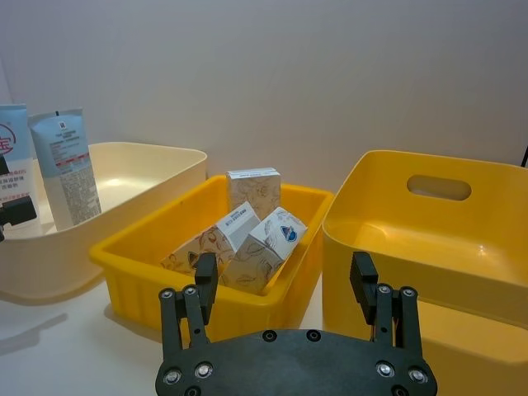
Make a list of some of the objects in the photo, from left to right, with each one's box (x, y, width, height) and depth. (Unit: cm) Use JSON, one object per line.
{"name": "cream plastic bin", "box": [0, 143, 207, 157], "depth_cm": 63.2}
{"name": "blue white squeeze tube", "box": [0, 105, 41, 133], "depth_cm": 38.9}
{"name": "blue white squeeze tube", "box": [29, 109, 72, 122], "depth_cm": 35.6}
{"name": "yellow plastic basket", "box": [90, 176, 243, 165], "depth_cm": 32.4}
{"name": "yellow plastic basket", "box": [323, 151, 205, 245], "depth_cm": 44.6}

